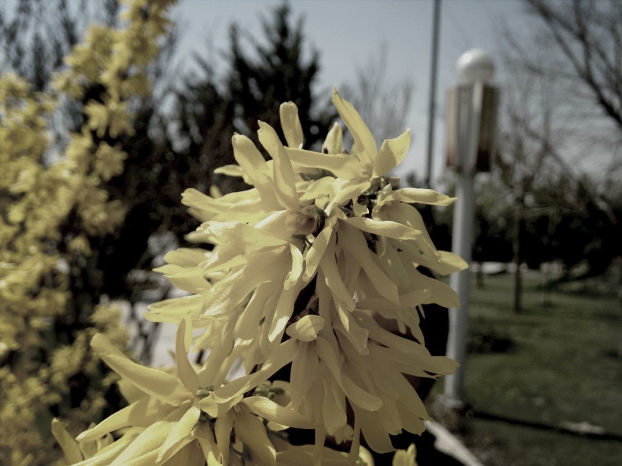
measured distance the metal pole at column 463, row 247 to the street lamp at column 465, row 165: 57 cm
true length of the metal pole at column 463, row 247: 224 cm
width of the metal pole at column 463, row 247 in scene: 12 cm
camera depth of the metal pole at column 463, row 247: 441 cm
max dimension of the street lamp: 246 cm
